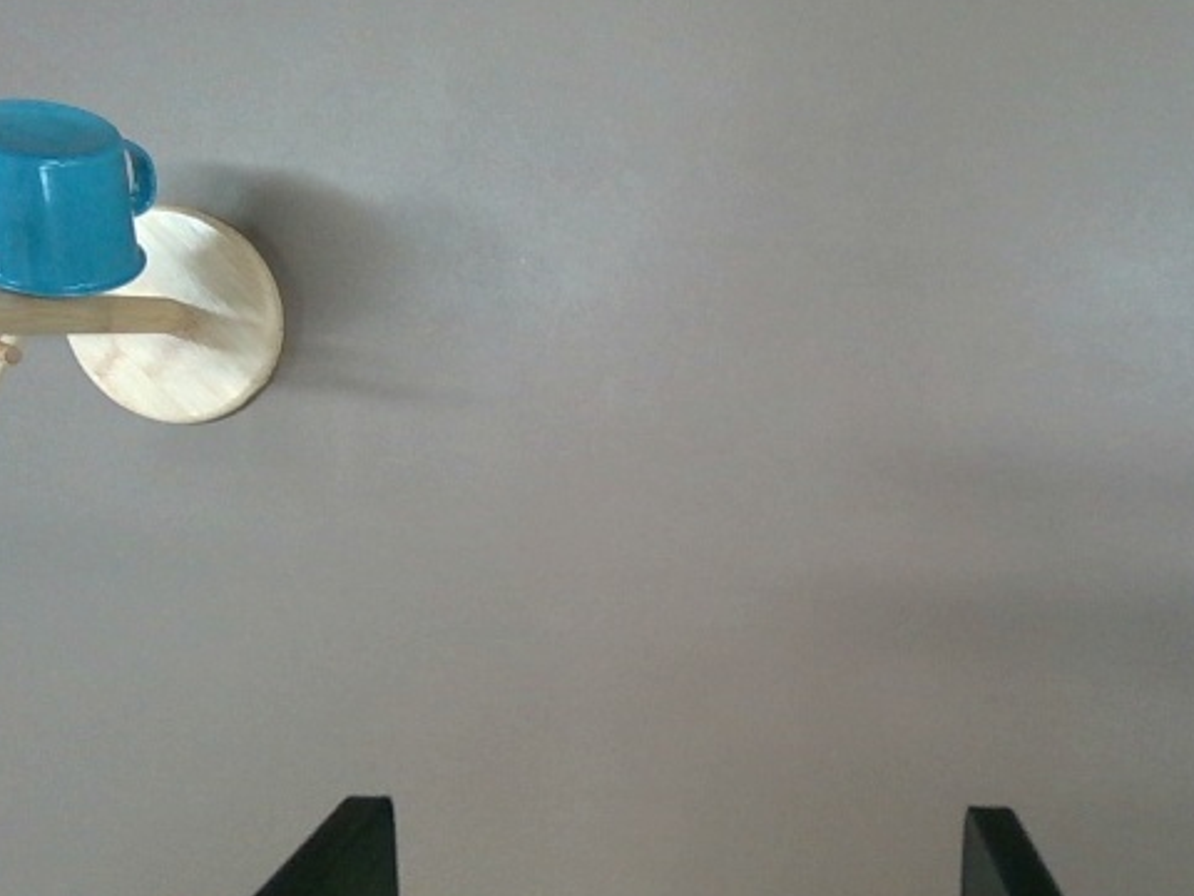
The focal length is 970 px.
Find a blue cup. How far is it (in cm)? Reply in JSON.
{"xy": [55, 187], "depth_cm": 43.7}
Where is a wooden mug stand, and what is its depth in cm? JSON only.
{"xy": [177, 347], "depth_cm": 58.8}
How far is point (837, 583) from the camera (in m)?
0.630
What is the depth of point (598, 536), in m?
0.623
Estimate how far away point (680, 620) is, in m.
0.633
